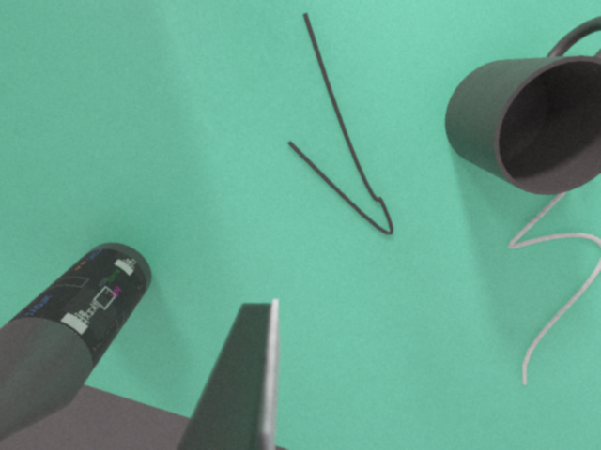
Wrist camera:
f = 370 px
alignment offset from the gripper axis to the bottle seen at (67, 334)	Left 202 mm and down 120 mm
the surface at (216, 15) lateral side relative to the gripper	Left
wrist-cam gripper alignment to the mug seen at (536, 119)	Right 170 mm and up 4 mm
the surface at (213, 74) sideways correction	Left 111 mm
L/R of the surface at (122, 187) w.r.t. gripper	Left
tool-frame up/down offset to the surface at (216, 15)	Up 84 mm
